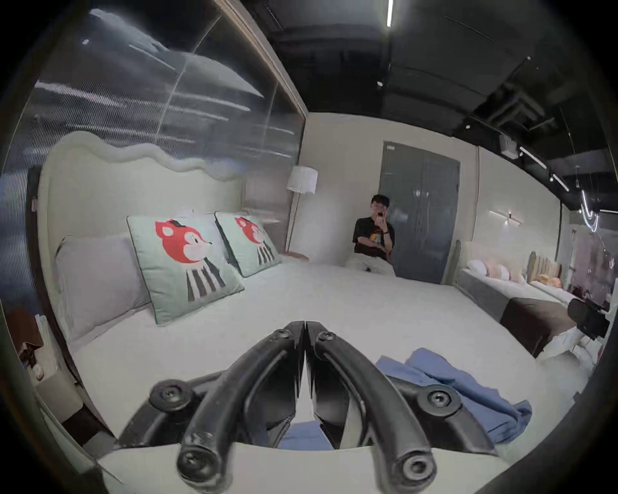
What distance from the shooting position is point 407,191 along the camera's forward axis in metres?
2.584

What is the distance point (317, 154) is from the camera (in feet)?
9.252

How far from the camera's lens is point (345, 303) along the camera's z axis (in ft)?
2.619

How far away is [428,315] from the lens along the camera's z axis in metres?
0.725

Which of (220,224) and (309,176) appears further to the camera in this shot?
(309,176)

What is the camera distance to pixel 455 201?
7.830ft

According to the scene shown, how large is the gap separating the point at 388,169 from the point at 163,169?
2.901m

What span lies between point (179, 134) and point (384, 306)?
4.925 ft

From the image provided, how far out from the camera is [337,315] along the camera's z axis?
0.685 metres

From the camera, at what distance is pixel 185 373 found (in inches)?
11.31

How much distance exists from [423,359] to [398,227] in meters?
2.600

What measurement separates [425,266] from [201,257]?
3.148 m

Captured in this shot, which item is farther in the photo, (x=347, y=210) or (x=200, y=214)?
(x=347, y=210)

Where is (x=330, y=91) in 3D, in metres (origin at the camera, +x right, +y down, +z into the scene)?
(0.349, -2.540, 2.272)

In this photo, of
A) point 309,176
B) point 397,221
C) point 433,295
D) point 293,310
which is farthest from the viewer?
point 397,221

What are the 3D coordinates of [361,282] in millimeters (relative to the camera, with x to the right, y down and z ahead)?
(331, 227, 1107)

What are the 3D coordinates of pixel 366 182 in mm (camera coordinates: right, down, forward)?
(910, -1031, 2714)

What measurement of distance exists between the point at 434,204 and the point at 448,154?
990 millimetres

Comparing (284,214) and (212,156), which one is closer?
(212,156)

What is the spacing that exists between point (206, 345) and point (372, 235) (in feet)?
5.756

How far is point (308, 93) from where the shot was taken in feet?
7.857

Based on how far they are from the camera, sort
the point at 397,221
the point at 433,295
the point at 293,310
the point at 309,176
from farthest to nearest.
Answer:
the point at 397,221
the point at 309,176
the point at 433,295
the point at 293,310

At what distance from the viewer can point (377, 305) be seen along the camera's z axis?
0.811m
